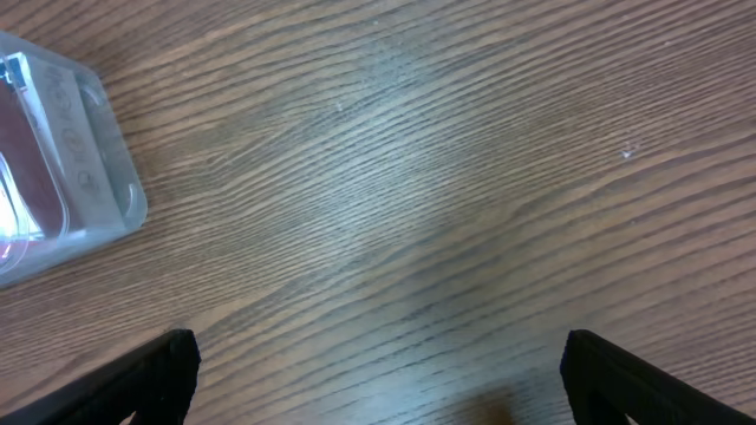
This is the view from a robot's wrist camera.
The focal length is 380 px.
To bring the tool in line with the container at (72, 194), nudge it left.
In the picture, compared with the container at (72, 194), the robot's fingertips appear lower.
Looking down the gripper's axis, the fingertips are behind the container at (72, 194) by 10.9 cm.
